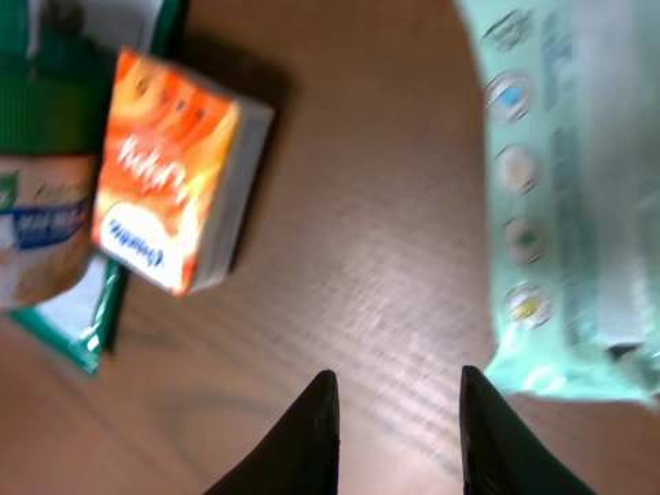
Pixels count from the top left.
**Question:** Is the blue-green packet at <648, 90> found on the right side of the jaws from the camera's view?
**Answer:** yes

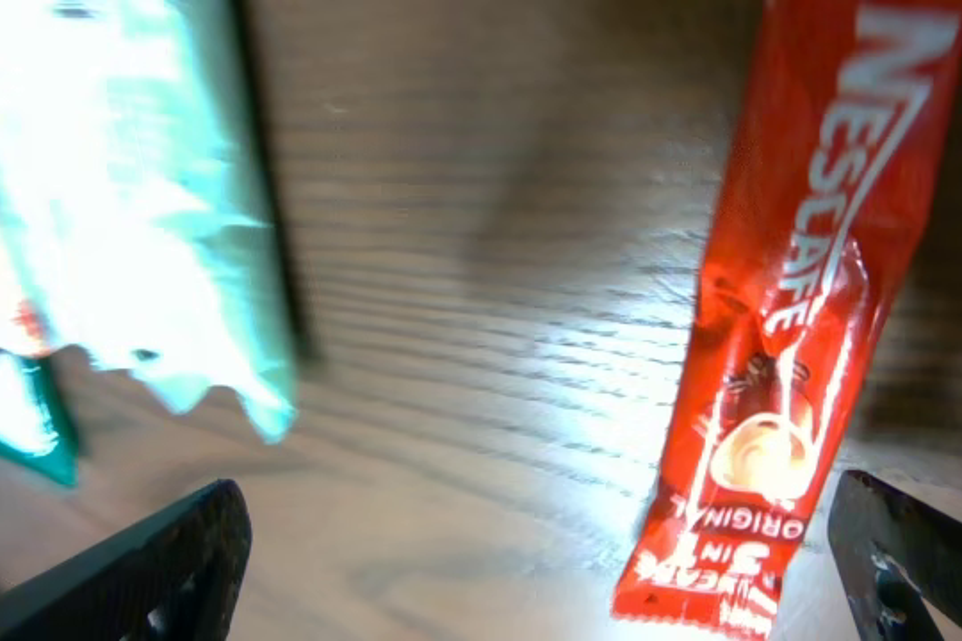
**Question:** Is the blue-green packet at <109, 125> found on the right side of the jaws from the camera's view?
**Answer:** no

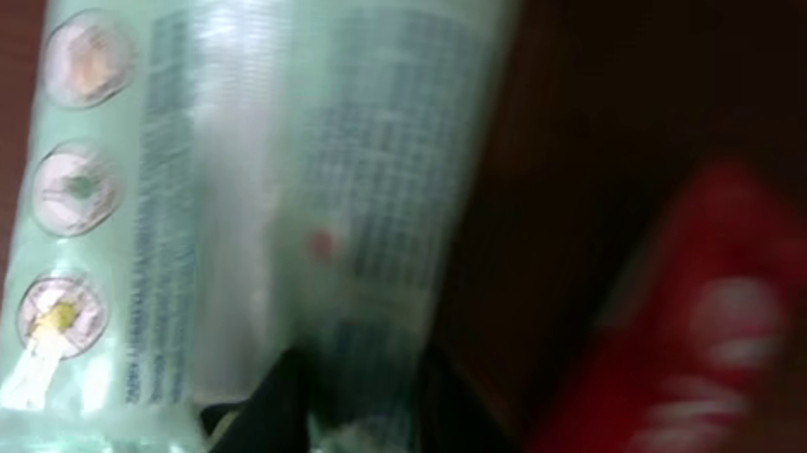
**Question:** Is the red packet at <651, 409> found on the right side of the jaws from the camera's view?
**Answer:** yes

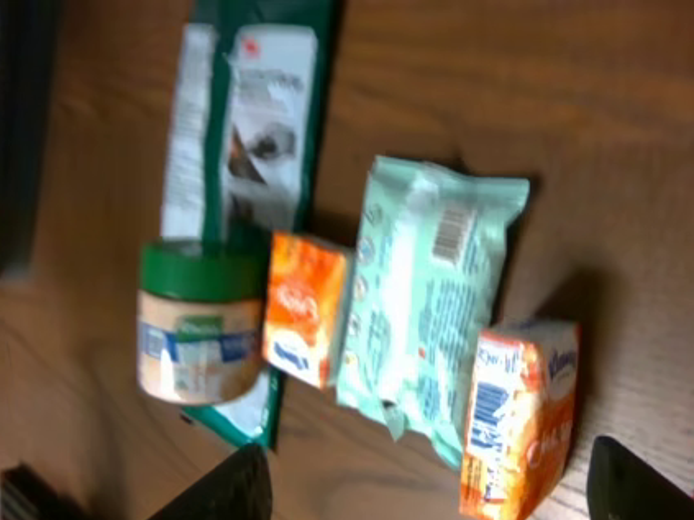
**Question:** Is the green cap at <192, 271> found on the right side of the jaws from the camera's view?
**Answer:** no

